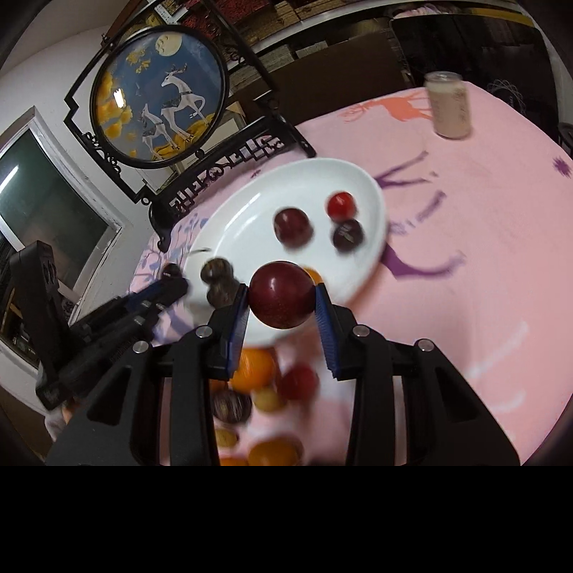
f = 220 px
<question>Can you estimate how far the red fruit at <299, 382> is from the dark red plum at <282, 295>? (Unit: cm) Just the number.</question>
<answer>8.0</answer>
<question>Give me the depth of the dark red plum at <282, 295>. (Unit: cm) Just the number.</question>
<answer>10.6</answer>
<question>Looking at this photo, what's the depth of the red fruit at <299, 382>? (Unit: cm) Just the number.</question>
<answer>13.1</answer>
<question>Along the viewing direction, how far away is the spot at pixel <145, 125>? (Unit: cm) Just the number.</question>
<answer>33.8</answer>
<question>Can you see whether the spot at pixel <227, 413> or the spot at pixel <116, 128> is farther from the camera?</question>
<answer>spot at pixel <116, 128></answer>
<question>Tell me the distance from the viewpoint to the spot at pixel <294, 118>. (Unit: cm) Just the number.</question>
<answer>101.7</answer>
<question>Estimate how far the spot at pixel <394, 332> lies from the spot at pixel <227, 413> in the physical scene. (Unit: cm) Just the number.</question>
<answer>15.2</answer>
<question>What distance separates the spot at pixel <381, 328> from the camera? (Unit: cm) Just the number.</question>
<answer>14.6</answer>
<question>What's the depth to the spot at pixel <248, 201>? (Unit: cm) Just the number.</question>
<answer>33.6</answer>
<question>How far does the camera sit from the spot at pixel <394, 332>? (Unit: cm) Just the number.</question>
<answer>13.9</answer>
